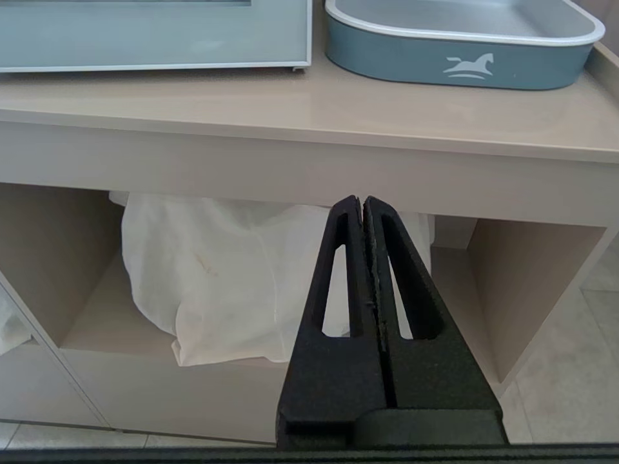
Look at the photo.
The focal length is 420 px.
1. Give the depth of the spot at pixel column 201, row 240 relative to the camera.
0.685 metres
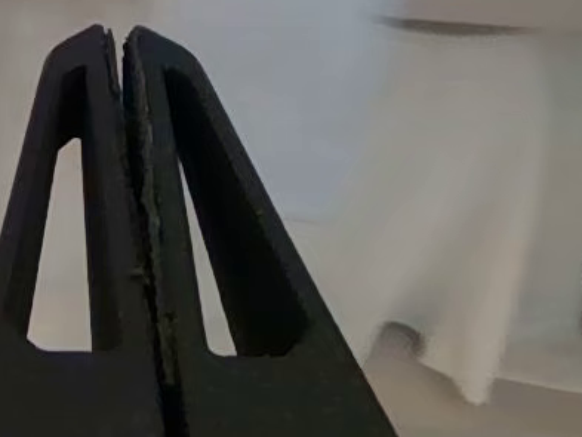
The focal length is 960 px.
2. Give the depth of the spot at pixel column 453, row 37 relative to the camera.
0.634 metres
